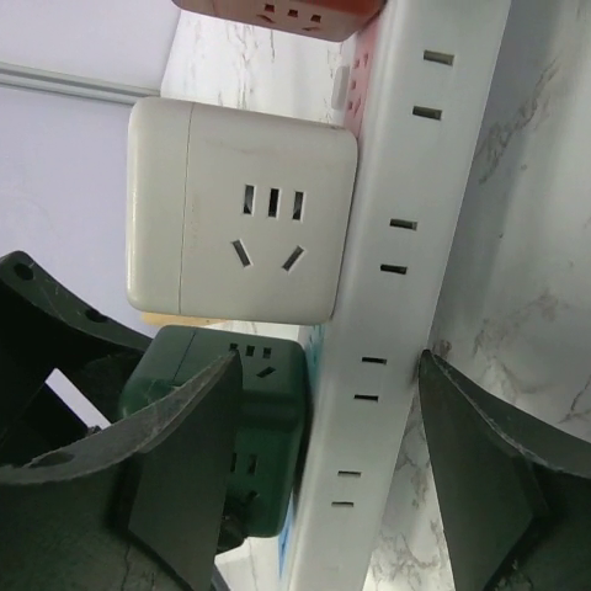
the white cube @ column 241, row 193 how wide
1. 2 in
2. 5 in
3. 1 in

1

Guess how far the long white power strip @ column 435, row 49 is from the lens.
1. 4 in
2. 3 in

1

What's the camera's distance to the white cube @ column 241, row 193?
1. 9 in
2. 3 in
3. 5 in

3

